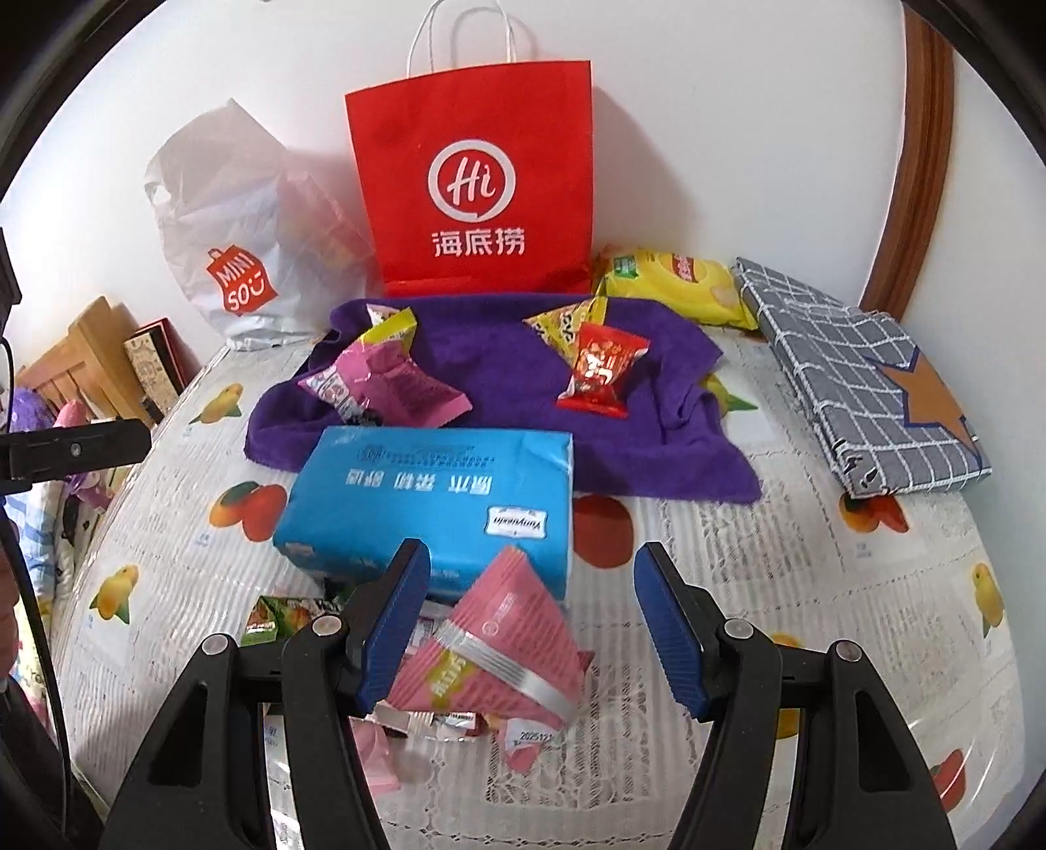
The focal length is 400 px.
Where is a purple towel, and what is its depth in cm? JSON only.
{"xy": [670, 450], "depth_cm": 23.1}
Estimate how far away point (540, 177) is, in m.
0.30
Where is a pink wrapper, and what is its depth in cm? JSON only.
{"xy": [506, 612], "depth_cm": 14.4}
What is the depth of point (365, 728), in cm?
14.5
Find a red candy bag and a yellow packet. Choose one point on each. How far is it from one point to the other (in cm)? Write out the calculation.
Red candy bag: pixel (608, 352), depth ≈ 29.3 cm
Yellow packet: pixel (557, 325), depth ≈ 33.3 cm
Offset across the image ≈ 4.8 cm
Depth offset = 33.3 − 29.3 = 4.0 cm
Total distance = √(offset across the image² + depth offset²) = √(4.8² + 4.0²) = 6.2 cm
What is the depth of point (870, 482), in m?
0.22
